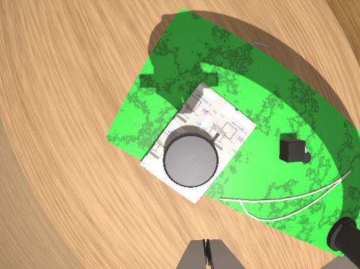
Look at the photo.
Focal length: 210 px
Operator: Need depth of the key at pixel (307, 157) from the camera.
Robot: Approximately 13.7 inches.
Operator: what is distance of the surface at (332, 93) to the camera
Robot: Approximately 13.4 inches.
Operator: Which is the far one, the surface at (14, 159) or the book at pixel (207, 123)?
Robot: The surface at (14, 159).
